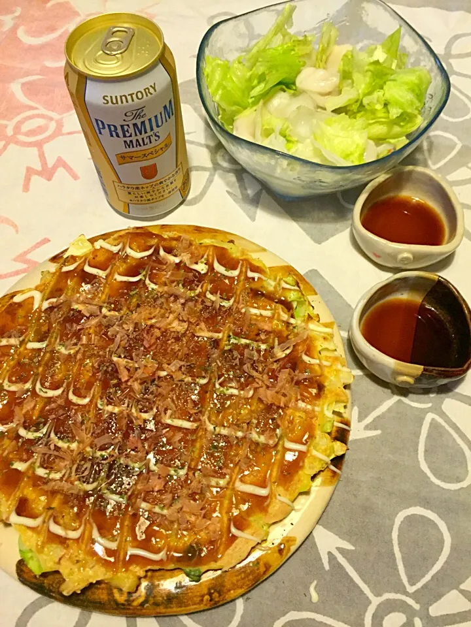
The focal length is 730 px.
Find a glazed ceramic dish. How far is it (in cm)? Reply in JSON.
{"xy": [421, 191], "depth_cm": 51.8}
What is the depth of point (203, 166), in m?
0.58
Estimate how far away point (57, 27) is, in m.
0.66
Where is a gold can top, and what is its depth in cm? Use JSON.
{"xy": [114, 46], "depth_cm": 44.1}
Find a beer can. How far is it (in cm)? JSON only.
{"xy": [129, 111], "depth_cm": 44.3}
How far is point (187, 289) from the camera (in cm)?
48.2
